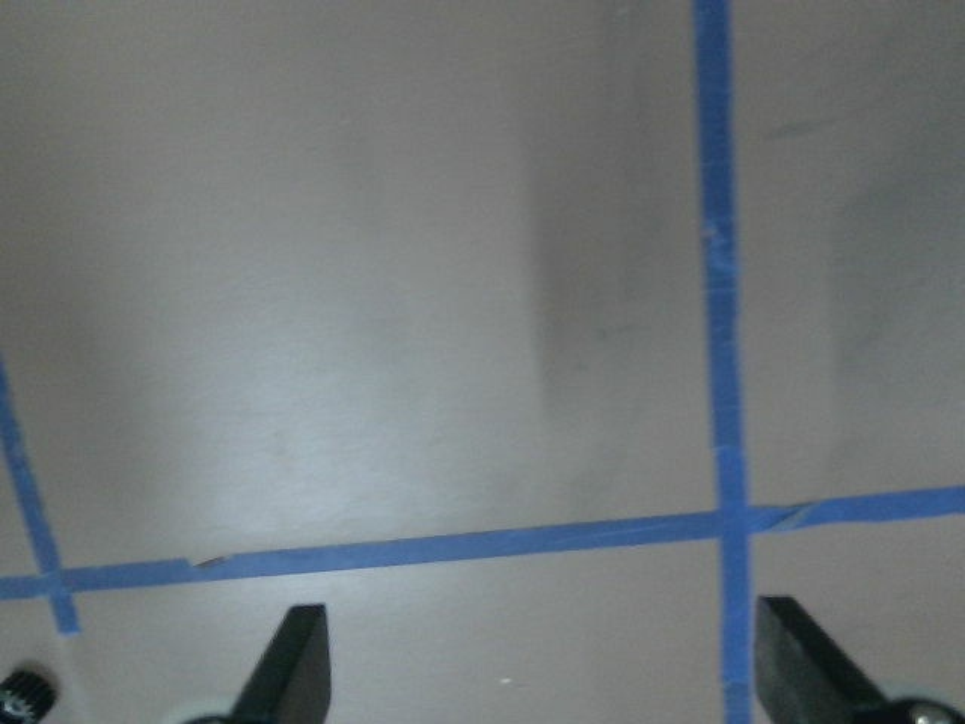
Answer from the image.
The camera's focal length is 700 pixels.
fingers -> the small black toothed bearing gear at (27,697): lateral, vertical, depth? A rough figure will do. Left: 0.19 meters; down: 0.09 meters; forward: 0.10 meters
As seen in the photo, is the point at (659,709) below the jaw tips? Yes
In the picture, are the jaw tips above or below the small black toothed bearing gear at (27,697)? Above
